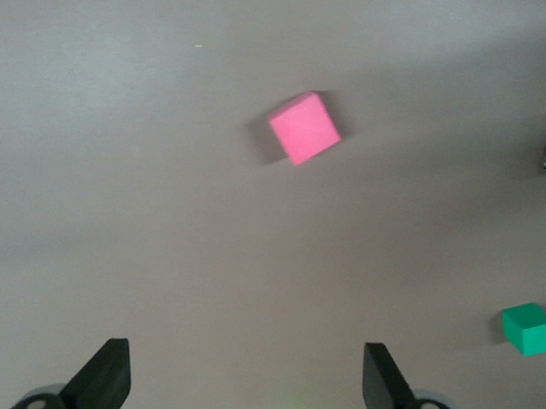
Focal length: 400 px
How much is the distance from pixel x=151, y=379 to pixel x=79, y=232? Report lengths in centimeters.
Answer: about 26.3 cm
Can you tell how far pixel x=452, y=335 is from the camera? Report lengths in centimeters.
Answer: about 61.0 cm
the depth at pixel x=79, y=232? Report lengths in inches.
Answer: about 21.1 in
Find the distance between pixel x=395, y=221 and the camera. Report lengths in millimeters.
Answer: about 548 mm
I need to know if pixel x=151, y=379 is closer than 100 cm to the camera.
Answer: yes
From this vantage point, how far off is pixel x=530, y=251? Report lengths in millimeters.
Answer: about 569 mm
